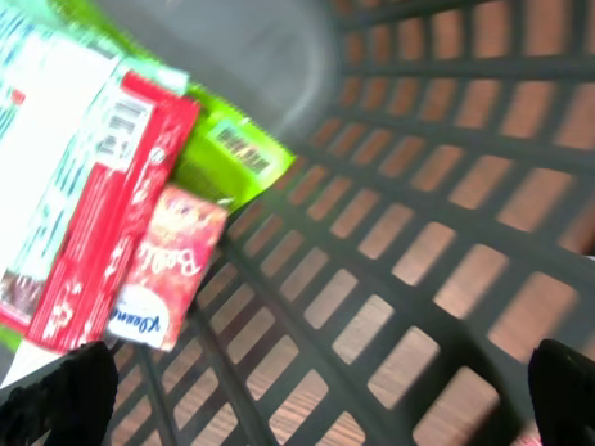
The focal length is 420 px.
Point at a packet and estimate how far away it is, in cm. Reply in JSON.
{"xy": [185, 229], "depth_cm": 19.2}
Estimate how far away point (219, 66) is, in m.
0.224
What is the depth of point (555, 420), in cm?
8.5
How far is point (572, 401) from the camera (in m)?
0.079
